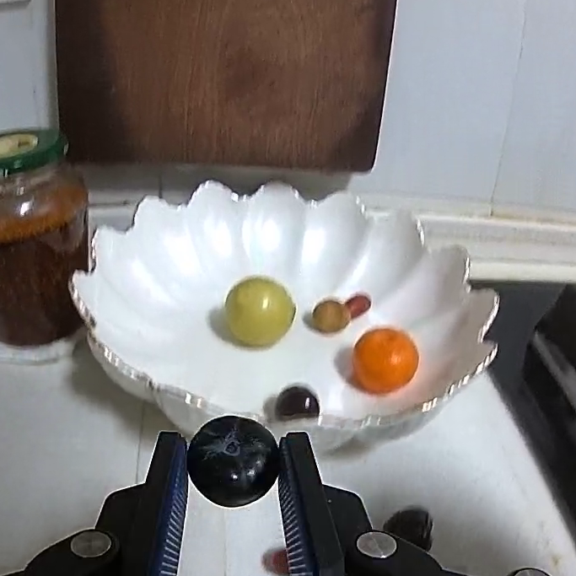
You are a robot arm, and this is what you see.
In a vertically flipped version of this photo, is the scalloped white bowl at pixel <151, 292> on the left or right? Left.
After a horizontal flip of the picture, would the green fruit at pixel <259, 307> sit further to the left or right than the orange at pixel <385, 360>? Right.
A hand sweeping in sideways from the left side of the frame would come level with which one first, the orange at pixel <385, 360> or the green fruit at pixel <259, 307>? The green fruit.
